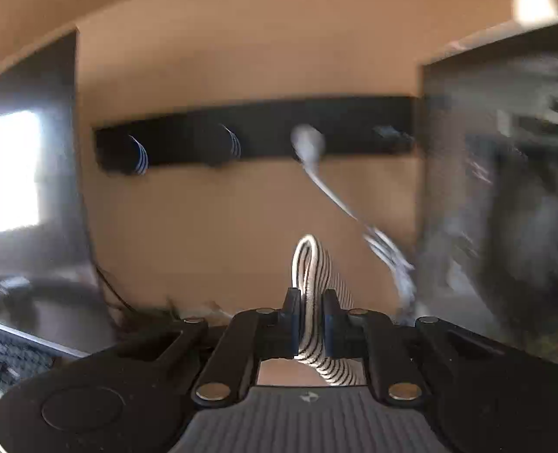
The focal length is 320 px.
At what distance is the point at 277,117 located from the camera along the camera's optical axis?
0.402m

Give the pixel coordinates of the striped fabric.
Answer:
(312, 273)

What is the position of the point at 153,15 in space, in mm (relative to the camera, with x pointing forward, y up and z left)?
(390, 313, 198)

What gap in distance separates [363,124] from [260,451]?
1.306ft

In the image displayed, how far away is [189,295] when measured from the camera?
1.752 feet

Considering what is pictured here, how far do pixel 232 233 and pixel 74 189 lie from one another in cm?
24.5

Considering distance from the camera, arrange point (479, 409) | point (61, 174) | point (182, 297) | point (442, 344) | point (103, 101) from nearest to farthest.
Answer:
1. point (479, 409)
2. point (442, 344)
3. point (61, 174)
4. point (103, 101)
5. point (182, 297)

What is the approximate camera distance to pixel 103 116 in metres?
0.450

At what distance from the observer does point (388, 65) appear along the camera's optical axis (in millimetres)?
363

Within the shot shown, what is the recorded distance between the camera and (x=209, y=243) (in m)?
0.497

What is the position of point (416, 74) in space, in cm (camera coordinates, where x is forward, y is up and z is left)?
(35.8, 19.7, -17.4)

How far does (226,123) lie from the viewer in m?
0.415

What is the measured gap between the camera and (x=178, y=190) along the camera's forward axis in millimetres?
476

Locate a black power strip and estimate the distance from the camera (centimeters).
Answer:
(253, 135), 41.6 centimeters

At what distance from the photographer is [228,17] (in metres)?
0.377

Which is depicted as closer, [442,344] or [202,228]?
[442,344]

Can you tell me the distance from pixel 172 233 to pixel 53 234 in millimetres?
208

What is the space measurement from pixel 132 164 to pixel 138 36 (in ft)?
0.664

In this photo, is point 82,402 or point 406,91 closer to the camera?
point 82,402
